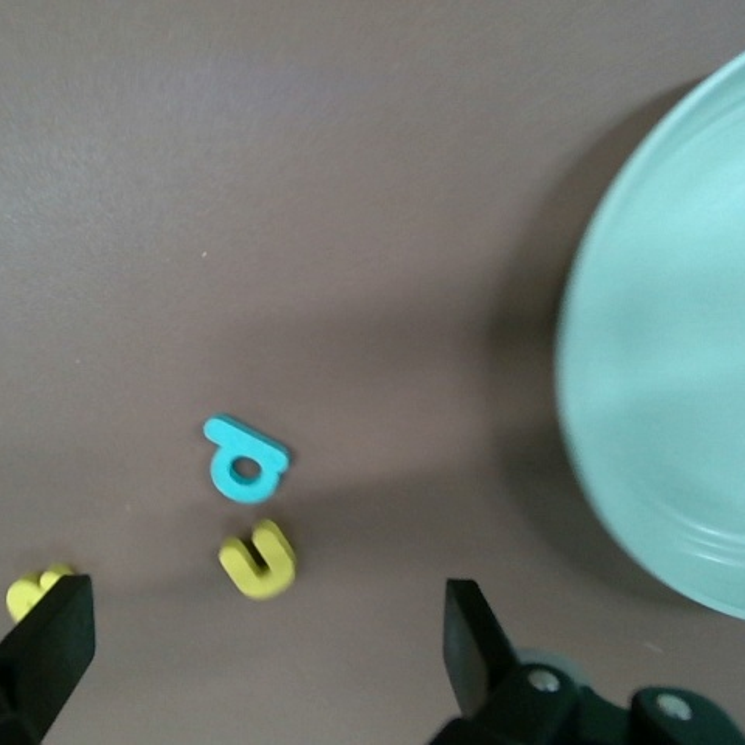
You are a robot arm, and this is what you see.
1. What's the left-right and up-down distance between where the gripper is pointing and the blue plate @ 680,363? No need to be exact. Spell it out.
Fourteen centimetres to the right, six centimetres up.
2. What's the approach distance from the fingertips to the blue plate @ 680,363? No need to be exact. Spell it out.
Five centimetres.
